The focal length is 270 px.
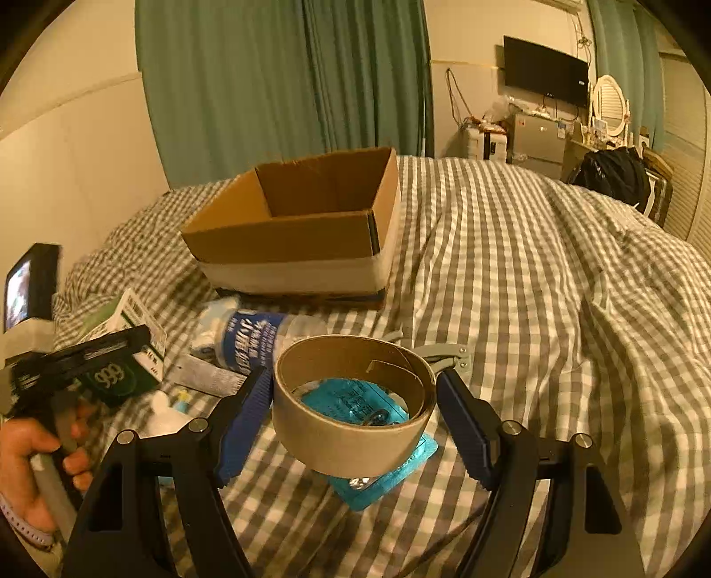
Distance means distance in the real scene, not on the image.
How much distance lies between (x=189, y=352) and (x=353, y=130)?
225.7cm

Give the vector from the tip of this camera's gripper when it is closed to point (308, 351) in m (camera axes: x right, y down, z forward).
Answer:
(-0.024, -0.011, 0.002)

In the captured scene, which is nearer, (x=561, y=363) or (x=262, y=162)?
(x=561, y=363)

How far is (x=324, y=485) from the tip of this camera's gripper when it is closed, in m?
0.09

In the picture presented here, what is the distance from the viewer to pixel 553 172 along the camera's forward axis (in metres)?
1.35

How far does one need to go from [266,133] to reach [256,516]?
5.438ft

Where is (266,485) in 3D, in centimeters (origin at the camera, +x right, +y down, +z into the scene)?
(-6.1, 13.0, 15.0)

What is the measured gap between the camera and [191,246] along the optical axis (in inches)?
10.20

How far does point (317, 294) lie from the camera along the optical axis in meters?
0.27

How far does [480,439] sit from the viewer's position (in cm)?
6.3

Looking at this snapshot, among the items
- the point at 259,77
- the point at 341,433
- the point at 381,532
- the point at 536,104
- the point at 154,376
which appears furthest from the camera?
the point at 536,104

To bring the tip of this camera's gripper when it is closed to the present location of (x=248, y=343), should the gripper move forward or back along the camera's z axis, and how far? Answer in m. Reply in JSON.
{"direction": "forward", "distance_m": 0.075}

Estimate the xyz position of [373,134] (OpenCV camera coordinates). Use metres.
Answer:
(0.149, -1.359, 1.992)

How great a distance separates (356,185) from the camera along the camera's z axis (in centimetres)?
35.9

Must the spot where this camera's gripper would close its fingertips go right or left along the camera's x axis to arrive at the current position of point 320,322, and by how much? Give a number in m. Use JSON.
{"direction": "left", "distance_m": 0.030}

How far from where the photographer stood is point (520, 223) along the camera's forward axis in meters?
0.32

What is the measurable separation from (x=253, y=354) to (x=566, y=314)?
0.905 ft

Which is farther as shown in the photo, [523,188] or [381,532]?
[523,188]

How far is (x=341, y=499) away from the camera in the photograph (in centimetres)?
13.7

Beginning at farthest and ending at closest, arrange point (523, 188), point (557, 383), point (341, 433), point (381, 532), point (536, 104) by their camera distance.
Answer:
point (536, 104) > point (523, 188) > point (557, 383) > point (381, 532) > point (341, 433)

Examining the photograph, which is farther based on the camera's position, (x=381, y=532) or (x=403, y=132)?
(x=403, y=132)

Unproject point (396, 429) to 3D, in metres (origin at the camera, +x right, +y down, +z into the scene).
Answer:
(0.013, 0.042, 0.080)

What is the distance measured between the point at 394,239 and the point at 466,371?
0.524ft

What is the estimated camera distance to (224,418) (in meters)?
0.07

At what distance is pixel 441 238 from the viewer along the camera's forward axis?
0.32 m

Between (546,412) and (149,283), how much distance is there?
1.721ft

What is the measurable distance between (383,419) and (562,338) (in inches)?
6.24
